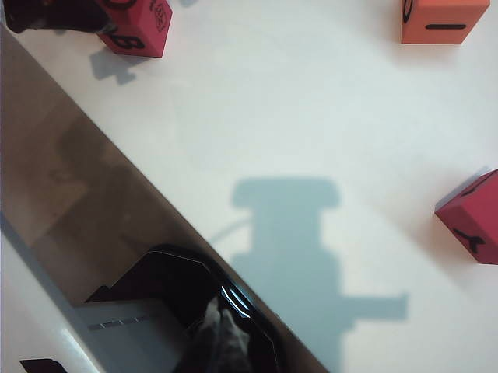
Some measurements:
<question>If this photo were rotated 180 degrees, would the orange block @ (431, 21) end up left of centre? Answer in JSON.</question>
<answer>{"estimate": "yes"}</answer>
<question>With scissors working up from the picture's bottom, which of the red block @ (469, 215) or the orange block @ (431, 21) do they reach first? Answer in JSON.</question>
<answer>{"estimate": "the red block"}</answer>
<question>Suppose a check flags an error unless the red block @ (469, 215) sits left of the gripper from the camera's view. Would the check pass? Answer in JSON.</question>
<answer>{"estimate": "no"}</answer>
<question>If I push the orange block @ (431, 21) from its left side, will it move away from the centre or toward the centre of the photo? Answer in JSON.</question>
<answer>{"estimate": "away from the centre"}</answer>
